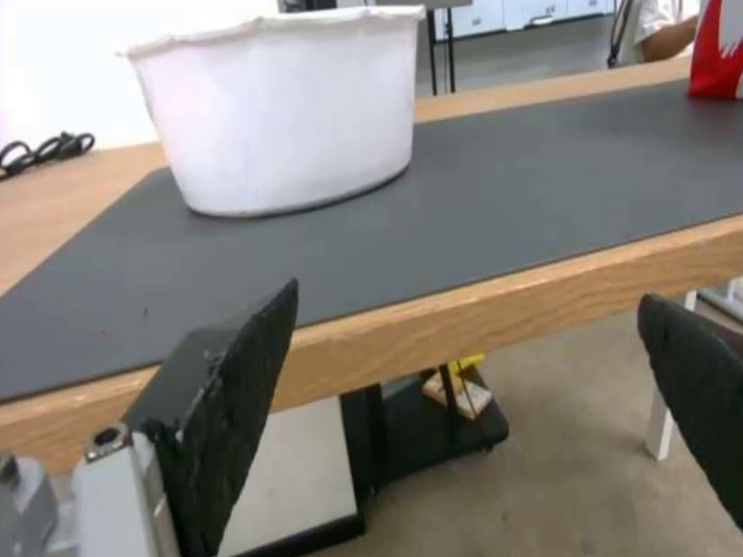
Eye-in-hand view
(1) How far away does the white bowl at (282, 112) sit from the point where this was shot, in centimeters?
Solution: 28.5 centimeters
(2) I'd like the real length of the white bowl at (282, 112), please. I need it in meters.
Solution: 0.186 meters
